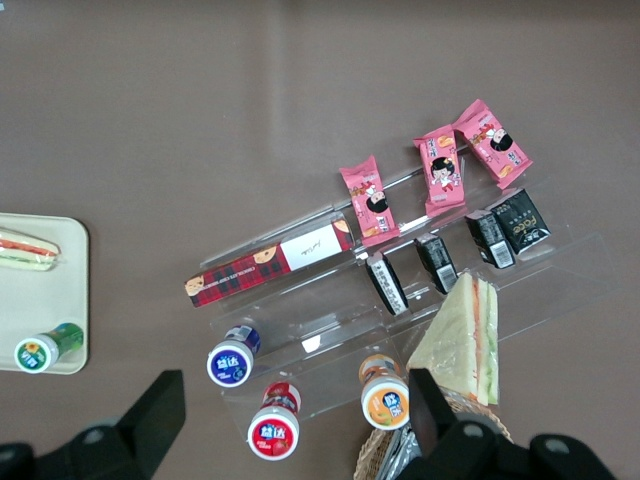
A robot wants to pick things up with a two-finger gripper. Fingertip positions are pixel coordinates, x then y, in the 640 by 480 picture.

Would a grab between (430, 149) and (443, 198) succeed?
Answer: No

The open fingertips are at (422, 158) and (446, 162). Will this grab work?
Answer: No

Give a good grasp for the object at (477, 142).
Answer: [[407, 156], [461, 165]]

